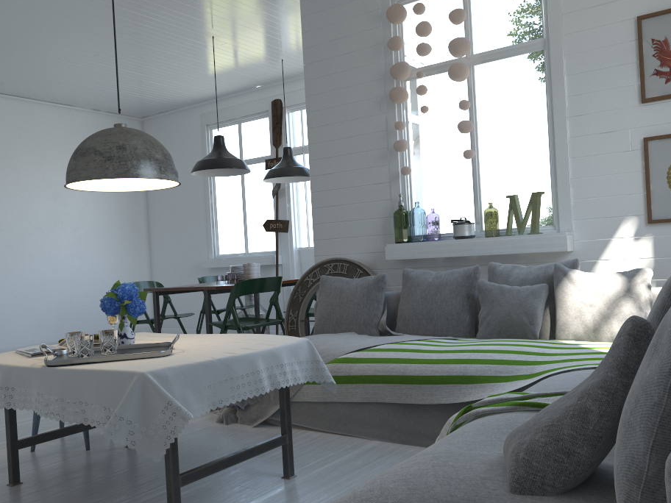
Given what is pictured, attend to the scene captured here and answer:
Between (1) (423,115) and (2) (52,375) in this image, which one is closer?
(2) (52,375)

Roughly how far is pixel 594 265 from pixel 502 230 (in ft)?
2.44

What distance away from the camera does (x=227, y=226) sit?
10028 millimetres

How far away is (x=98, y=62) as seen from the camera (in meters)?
7.97

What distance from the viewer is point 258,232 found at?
31.7 feet

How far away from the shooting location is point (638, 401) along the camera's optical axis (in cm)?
130

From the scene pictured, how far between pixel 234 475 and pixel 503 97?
134 inches

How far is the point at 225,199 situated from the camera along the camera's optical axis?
10.0 meters

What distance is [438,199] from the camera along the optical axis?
5.40 m

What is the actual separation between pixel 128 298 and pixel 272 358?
2.75ft

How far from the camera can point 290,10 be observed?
6.67 metres

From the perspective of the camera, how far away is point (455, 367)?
377cm

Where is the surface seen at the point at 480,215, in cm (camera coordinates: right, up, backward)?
(114, 28, -518)

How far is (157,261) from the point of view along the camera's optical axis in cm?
1089

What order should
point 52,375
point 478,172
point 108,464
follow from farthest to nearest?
point 478,172 → point 108,464 → point 52,375

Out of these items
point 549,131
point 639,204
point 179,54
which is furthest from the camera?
point 179,54

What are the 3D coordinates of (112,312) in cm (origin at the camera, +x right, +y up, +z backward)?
(-116, -32, -338)

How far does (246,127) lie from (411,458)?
8.27 m

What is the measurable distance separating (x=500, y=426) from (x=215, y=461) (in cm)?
139

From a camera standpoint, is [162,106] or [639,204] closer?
[639,204]

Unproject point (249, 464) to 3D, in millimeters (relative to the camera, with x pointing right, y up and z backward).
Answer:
(-483, -1199, -3649)

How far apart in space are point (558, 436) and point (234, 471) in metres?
2.39

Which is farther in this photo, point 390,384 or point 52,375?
point 390,384
